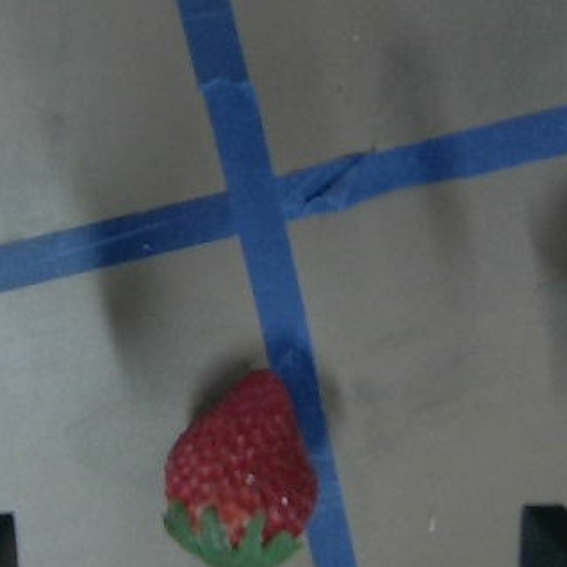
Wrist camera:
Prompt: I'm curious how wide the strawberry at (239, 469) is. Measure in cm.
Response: 3.2 centimeters

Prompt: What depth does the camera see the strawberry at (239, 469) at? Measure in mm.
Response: 161 millimeters

